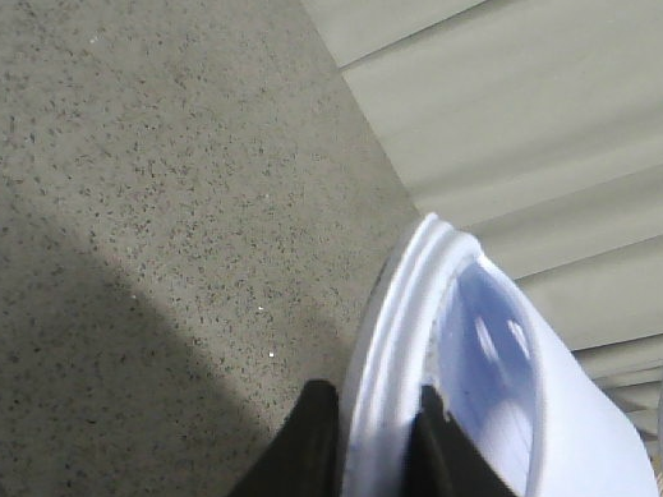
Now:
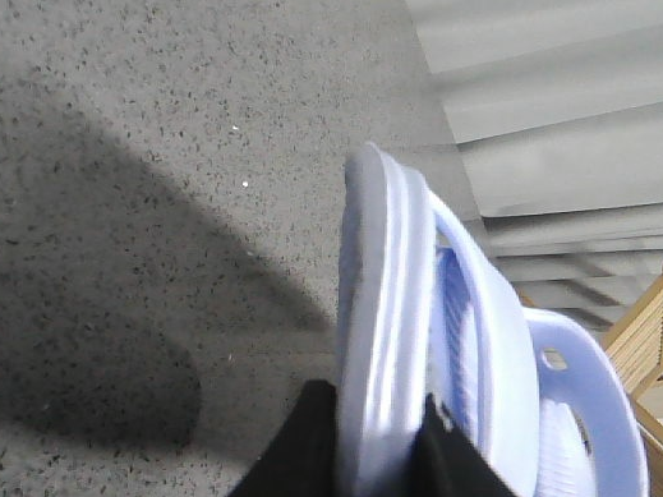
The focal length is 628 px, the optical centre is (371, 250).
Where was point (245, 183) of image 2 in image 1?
[271, 353]
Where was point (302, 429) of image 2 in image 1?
on the gripper
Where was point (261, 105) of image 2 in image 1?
[281, 286]
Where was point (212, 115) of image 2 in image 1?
[241, 300]
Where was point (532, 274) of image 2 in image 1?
hidden
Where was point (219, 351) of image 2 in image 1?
out of view
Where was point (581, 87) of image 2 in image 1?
[571, 234]
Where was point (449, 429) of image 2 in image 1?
on the gripper
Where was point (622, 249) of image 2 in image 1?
[649, 381]
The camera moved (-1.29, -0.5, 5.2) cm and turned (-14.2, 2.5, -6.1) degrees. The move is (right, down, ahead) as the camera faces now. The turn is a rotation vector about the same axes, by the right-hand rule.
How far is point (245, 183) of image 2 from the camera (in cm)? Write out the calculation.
Same point in image 1: (271, 353)
Lens distortion: small
Without the rotation = (271, 353) rotated by (14.2, -2.5, 6.1) degrees = (241, 184)
Disparity in x = 241 - 245 = -4 px, too small to triangulate
Estimated depth ≈ 31.6 cm
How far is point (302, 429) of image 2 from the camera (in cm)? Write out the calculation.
Same point in image 1: it moves with the camera, so can't triangulate
Estimated depth ≈ 9.3 cm
